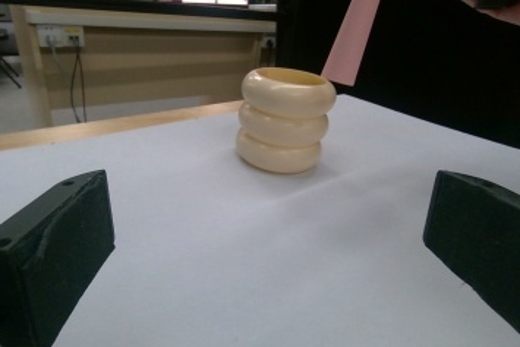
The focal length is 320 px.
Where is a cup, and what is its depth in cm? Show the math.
Pixel: (284, 120)
Edges: (239, 115), (327, 126)
Apparent size = √((327 − 239)² + (126 − 115)²) = 89 px
True size ≈ 9.5 cm
Depth = focal length × true size / apparent size = 320 × 9.5 / 89 = 34.2 cm
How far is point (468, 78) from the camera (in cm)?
81.3
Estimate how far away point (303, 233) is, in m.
0.271
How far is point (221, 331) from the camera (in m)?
0.183
